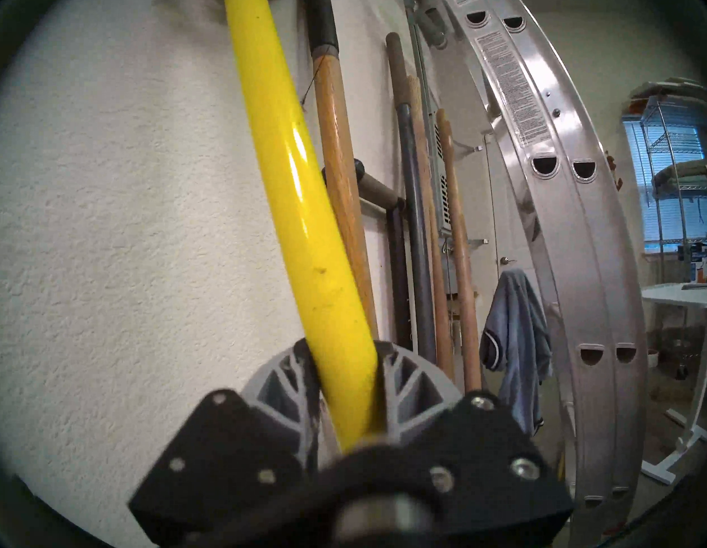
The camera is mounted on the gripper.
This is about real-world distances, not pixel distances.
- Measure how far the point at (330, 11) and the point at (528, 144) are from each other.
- 351 mm
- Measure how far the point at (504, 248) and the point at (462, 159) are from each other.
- 967 mm
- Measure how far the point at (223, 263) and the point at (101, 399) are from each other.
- 132 mm
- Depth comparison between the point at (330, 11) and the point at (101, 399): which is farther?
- the point at (330, 11)
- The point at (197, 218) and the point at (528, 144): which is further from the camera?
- the point at (528, 144)
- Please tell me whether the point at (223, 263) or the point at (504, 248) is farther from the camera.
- the point at (504, 248)
